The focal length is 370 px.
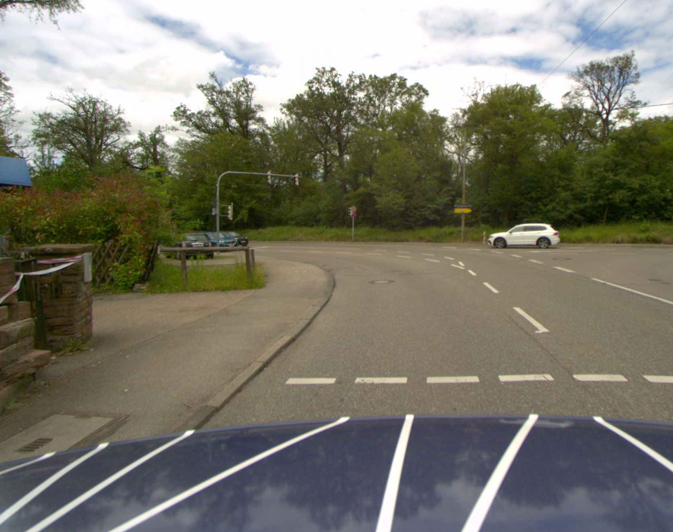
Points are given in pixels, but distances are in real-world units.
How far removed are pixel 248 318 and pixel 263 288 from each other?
3.20 m

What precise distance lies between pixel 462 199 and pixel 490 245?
26.2 ft

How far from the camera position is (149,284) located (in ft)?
32.4

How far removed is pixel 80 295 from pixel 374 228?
38157 mm

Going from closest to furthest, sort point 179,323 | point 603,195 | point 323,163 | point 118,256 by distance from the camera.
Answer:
point 179,323, point 118,256, point 603,195, point 323,163

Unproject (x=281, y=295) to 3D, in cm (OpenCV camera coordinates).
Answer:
(-117, 67, 920)

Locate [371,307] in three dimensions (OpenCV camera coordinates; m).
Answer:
(0.82, 0.87, 7.92)

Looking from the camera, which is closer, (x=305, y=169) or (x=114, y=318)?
(x=114, y=318)

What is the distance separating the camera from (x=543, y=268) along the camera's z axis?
12674 mm

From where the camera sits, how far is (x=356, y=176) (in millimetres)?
42120

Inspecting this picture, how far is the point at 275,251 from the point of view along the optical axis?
98.8ft

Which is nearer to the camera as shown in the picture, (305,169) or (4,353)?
(4,353)

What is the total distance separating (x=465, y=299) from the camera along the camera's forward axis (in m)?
7.85

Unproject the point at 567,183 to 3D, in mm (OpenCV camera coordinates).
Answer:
(19978, -7066, 27887)

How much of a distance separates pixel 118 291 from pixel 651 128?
32432 millimetres

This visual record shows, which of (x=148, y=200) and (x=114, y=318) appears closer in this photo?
(x=114, y=318)

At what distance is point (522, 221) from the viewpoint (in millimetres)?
29514

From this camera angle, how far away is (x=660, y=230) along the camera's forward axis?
2177cm

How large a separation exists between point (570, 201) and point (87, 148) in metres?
66.7

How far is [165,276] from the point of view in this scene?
1168cm

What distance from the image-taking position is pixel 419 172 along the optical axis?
3700 centimetres

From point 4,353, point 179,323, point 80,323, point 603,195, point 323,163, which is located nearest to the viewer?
point 4,353

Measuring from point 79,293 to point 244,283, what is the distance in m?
4.64
